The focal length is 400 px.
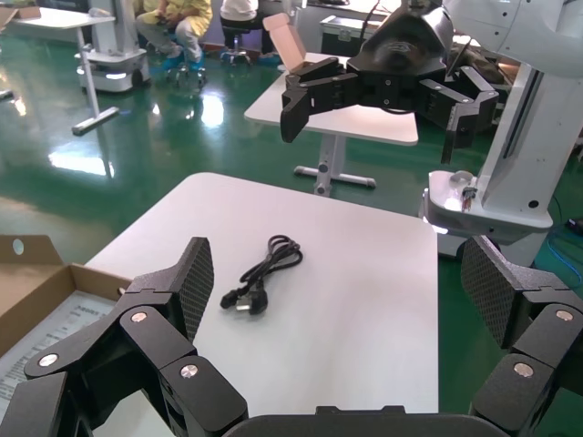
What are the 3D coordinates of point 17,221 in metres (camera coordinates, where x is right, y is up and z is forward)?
(-1.384, -0.017, 2.054)

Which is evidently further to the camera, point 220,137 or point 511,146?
point 220,137

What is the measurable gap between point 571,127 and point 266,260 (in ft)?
4.881

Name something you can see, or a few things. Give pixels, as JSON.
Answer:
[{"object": "thicker black bundled power cable", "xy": [266, 271]}]

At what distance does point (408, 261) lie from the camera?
2.497 ft

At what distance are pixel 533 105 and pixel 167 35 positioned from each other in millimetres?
3275

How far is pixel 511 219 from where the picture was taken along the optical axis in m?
1.776

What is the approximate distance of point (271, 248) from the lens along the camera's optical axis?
75.6cm

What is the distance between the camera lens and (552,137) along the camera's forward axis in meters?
1.575

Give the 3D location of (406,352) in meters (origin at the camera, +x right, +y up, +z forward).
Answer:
(0.172, -0.201, 0.581)

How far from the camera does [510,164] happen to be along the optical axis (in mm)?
1699

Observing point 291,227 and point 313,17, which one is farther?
point 313,17

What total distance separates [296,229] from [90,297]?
0.394 meters

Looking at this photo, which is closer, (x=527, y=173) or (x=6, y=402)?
(x=6, y=402)

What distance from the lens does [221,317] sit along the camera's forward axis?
2.040ft

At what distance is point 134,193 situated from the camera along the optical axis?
2.332 m

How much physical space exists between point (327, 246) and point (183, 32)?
3.422 m

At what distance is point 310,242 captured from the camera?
796 mm
